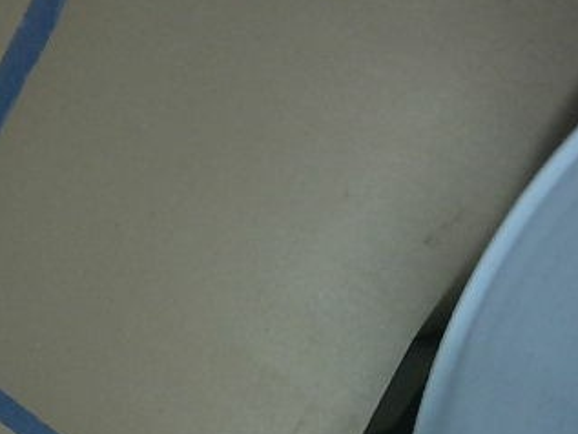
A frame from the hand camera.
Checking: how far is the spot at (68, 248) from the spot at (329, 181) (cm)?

about 8 centimetres

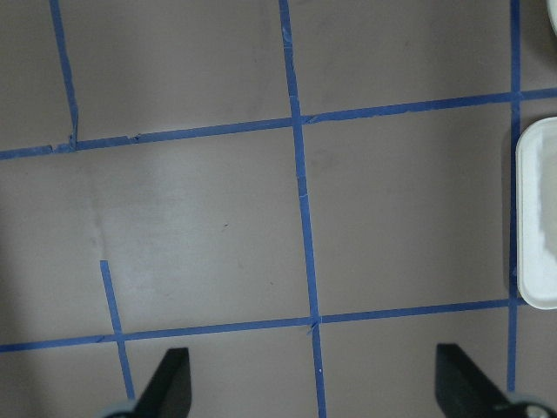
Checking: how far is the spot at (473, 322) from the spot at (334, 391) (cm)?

about 19 centimetres

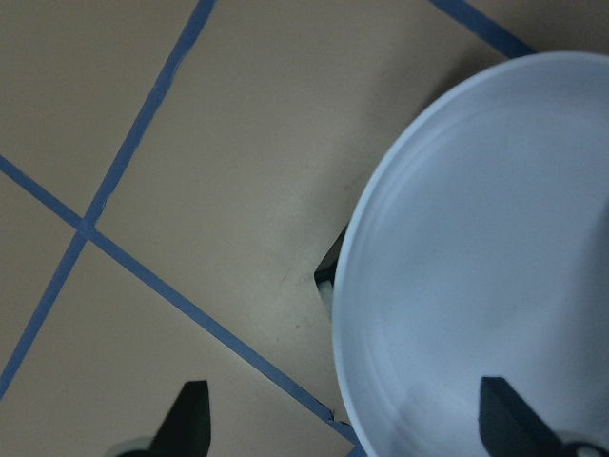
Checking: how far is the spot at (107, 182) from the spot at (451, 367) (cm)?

about 23 centimetres

